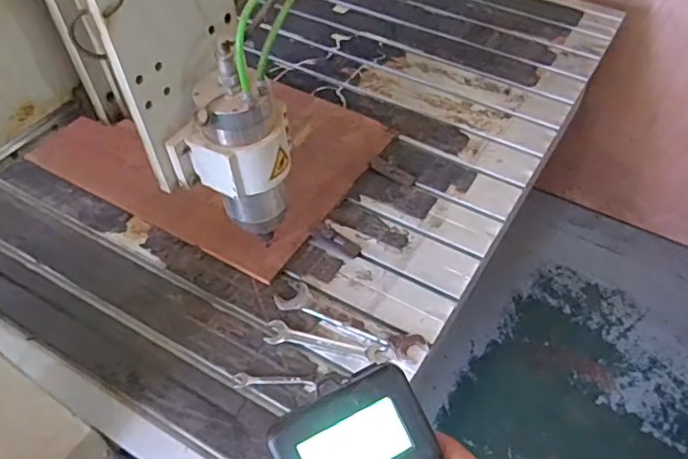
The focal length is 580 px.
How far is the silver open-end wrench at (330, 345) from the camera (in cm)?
89.2
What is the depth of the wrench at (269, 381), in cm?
85.1
